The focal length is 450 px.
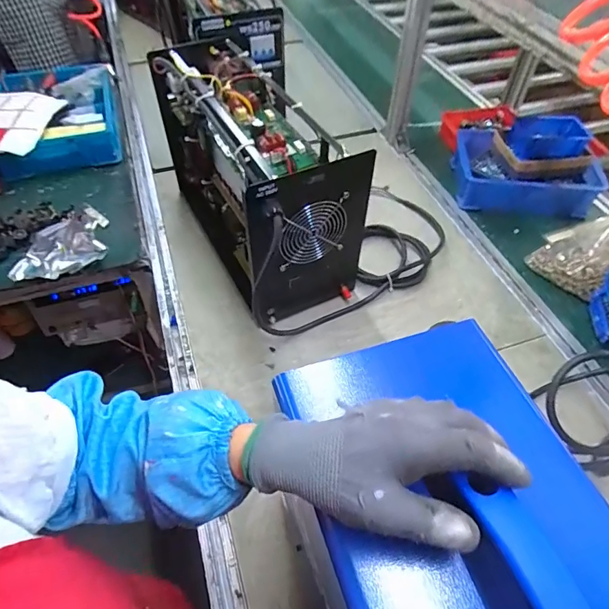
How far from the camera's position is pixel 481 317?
2.716ft

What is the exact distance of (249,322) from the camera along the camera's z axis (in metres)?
0.815

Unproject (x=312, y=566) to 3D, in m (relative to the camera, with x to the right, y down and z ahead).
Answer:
(0.010, 0.331, 0.563)

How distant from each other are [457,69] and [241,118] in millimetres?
1178

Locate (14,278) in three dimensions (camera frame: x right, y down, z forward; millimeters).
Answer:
(-530, -47, 816)

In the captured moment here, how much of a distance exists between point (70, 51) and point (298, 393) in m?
1.743

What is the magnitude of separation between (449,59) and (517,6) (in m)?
1.047

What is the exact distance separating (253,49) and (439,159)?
0.652 meters

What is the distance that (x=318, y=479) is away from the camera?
0.273 m

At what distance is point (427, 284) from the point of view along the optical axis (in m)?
0.876

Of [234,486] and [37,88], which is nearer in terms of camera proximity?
[234,486]

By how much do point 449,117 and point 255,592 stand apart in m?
1.217

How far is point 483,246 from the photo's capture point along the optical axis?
3.154 ft

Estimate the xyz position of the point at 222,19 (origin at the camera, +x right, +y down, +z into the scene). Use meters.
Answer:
(-0.168, -0.581, 0.909)

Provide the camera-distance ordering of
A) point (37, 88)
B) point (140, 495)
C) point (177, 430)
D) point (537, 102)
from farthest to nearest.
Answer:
1. point (537, 102)
2. point (37, 88)
3. point (140, 495)
4. point (177, 430)

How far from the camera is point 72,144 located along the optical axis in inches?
39.15

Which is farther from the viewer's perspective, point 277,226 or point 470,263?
point 470,263

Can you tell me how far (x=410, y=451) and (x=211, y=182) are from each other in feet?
2.382

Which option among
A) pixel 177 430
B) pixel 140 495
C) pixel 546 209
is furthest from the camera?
pixel 546 209

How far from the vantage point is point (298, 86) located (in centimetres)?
127.2

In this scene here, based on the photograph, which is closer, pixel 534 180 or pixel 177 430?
pixel 177 430

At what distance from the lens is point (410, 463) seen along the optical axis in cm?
26.8

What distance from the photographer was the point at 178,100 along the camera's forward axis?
79.5 cm
